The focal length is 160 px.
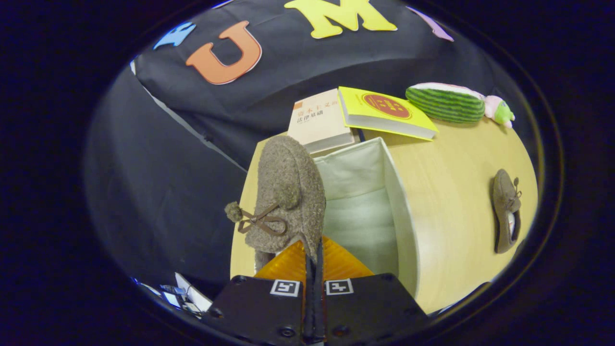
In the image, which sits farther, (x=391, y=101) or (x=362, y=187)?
(x=391, y=101)

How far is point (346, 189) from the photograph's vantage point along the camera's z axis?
12.35 inches

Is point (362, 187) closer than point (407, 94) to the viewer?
Yes

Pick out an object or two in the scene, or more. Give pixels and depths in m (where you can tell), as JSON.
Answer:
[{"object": "plush toy", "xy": [447, 102]}, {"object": "yellow book", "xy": [384, 113], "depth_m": 0.298}, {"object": "storage box", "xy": [403, 216], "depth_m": 0.179}, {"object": "beige book", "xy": [319, 122], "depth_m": 0.366}, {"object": "counter", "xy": [456, 192]}]

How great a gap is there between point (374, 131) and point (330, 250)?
423mm

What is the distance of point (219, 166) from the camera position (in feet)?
2.54

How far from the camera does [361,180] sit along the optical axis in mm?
286

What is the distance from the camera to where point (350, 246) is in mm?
282

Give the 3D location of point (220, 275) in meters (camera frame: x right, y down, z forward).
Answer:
(-0.613, 0.769, 0.666)

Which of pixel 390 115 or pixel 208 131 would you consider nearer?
pixel 390 115

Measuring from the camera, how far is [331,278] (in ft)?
0.23

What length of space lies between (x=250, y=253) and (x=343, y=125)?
1.533ft

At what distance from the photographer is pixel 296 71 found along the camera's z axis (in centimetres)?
45.2

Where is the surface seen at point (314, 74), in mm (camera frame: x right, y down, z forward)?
(10, -437, 460)

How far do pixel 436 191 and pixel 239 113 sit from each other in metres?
0.80

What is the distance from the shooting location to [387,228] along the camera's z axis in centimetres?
26.9

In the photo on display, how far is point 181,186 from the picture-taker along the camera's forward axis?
59.3cm

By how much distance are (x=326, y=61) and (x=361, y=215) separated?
1.920ft
